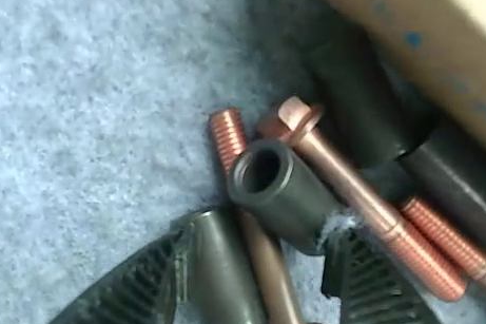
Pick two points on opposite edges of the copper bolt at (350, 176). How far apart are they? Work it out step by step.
Actual size ≈ 7.2 cm
Endpoints: (277, 109), (465, 283)
Size in the image = √((465 − 277)² + (283 − 109)²) = 256 px
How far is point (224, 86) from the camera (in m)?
0.133
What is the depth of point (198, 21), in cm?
13.1
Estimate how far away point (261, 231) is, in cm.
12.6
